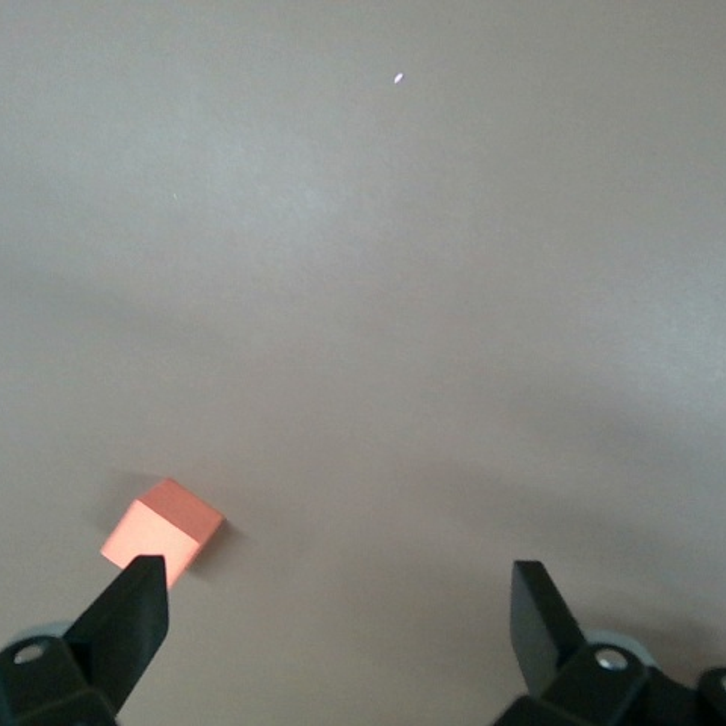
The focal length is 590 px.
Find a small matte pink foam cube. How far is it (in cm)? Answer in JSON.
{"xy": [168, 522], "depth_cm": 47.7}
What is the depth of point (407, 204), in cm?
47.9
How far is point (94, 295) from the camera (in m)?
0.51
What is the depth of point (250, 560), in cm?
53.3
